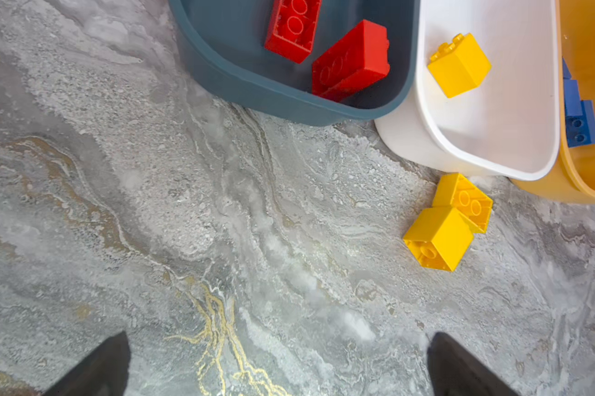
> If the white tub near column 489, row 131 were pushed to the right in the image, would it end up nearer the photo's centre?
no
> To blur out the part of the white tub near column 489, row 131 for privacy, which half of the image should I blur, left or right?
right
